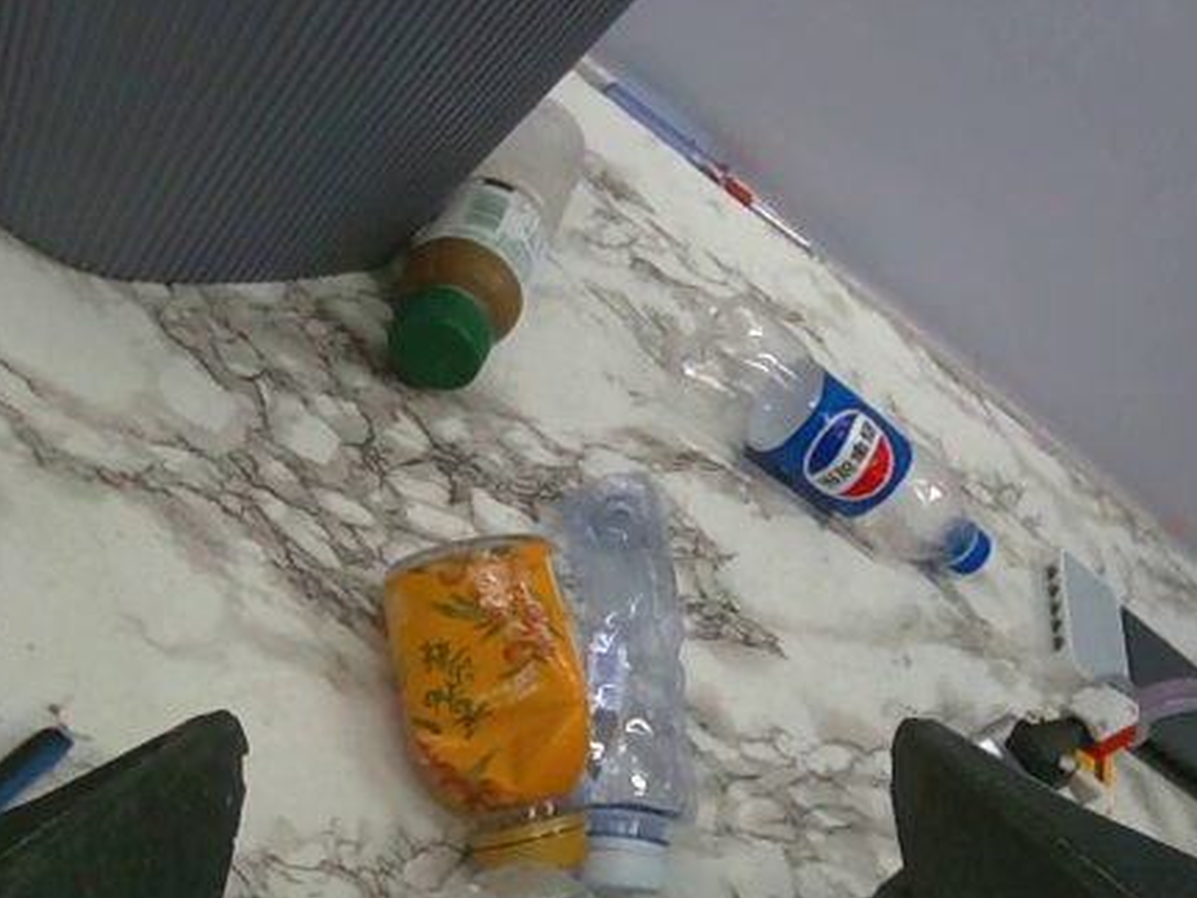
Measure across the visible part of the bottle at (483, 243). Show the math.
Actual size ~ 4.5 cm
Endpoints: (434, 222), (533, 265)
Size in pixels = sqrt((533 - 434)**2 + (265 - 222)**2) = 108 px
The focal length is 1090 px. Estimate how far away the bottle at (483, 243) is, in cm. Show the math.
Distance from the camera = focal length * actual size / size in pixels = 1090 * 4.5 / 108 = 45.4 cm
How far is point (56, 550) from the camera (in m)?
0.34
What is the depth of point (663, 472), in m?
0.55
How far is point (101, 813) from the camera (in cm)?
10.8
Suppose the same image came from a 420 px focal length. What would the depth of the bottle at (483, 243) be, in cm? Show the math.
Distance from the camera = focal length * actual size / size in pixels = 420 * 4.5 / 108 = 17.5 cm
